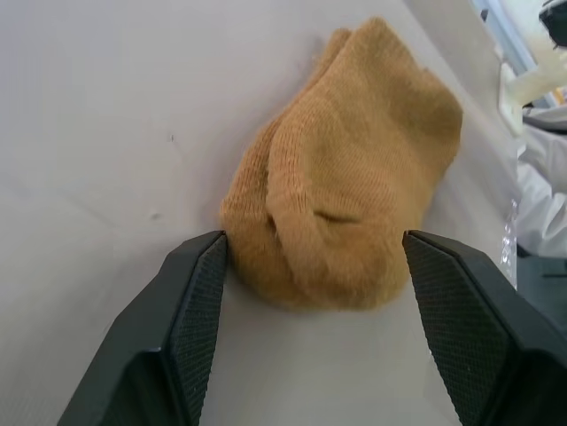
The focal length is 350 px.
[request] How far does pixel [173, 80] lie from the point of view of this shot?
[reply] 11.4 cm
[request] Say the depth of pixel [23, 169].
[reply] 7.9 cm
[request] Distance of pixel [372, 218] from the lens?
[reply] 12.2 cm
[request] How much distance separates the camera from pixel [495, 215]?
[reply] 25.9 cm
[request] Between pixel [502, 282] and pixel [497, 398], how far is it?
[reply] 2.1 cm
